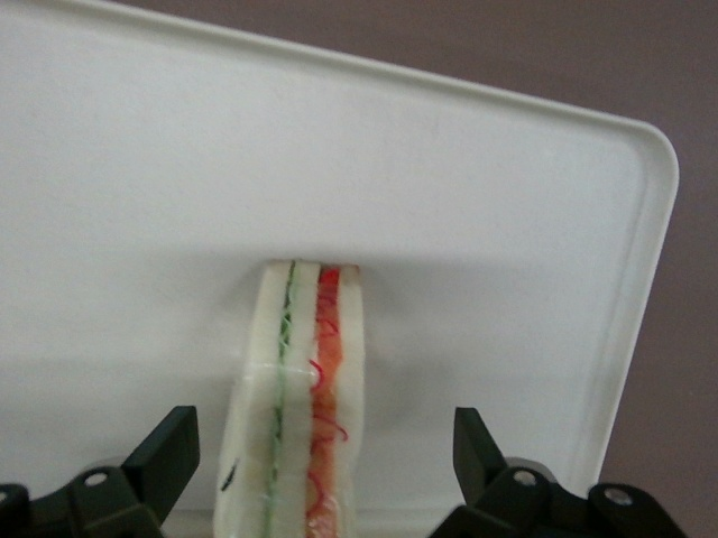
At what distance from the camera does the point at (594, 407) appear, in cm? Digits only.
28.3

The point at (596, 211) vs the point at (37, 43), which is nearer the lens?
point at (37, 43)

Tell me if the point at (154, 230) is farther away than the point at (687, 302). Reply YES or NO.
NO

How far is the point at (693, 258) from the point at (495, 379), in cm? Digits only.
14.9

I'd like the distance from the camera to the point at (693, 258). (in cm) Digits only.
27.3

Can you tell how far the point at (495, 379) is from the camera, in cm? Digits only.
26.2

